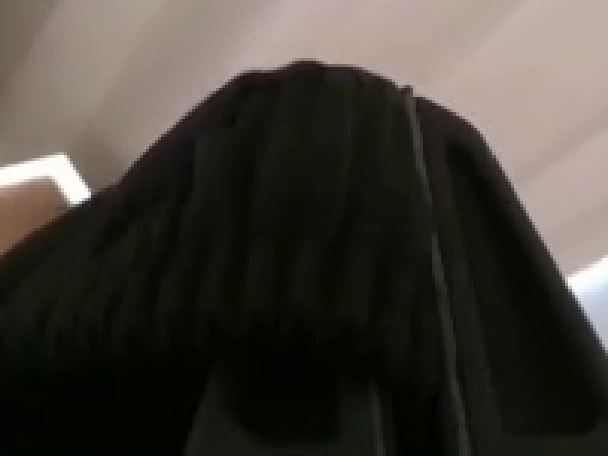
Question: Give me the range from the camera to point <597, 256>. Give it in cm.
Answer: 130.9 cm

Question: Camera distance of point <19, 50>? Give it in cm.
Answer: 96.0 cm

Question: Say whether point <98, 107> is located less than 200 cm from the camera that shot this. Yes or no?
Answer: yes

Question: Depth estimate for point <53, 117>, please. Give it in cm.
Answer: 109.4 cm

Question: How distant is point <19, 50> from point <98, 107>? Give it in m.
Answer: 0.146 m

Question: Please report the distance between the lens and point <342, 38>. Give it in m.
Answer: 0.918 m

